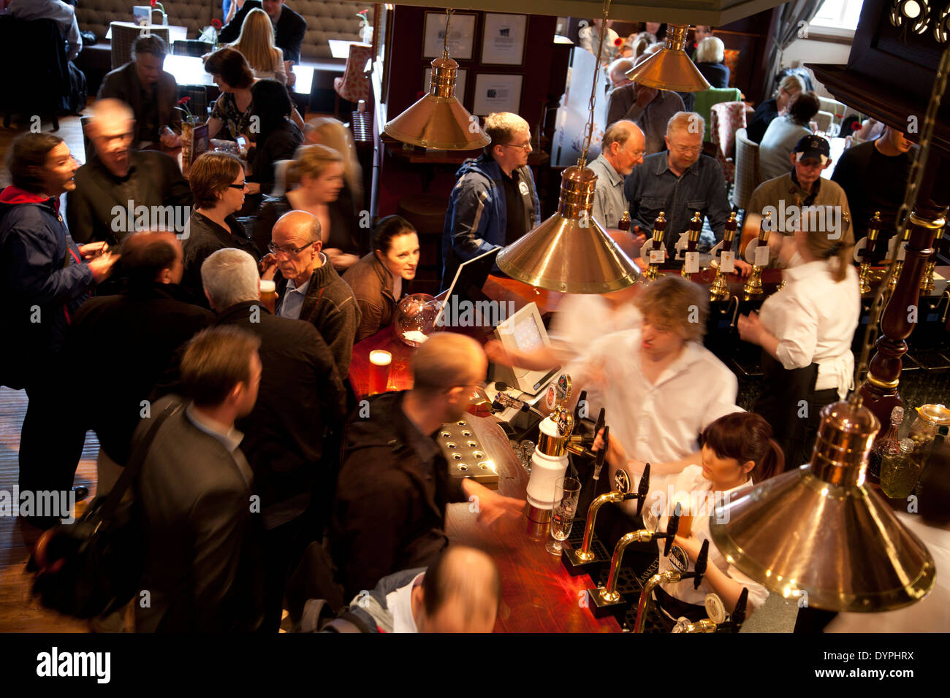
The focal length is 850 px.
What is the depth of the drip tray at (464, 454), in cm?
325.8
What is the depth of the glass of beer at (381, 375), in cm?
368.6
